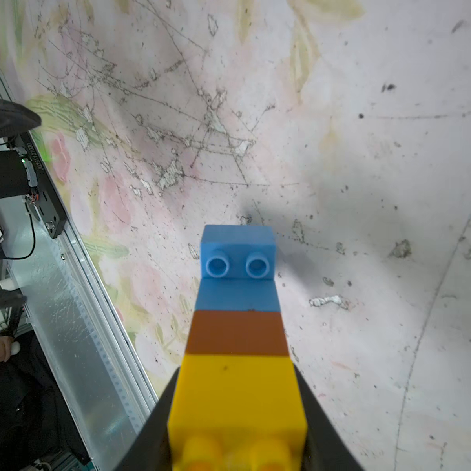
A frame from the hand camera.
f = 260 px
To line the gripper up with the small light blue brick at (x=231, y=244), it needs to move 0.1 cm left.
From the end effector fingertips to the yellow brick at (x=236, y=409) it is 3.2 cm.
For the fingertips to be even with the small light blue brick at (x=231, y=244), the arm must advance 3.3 cm.
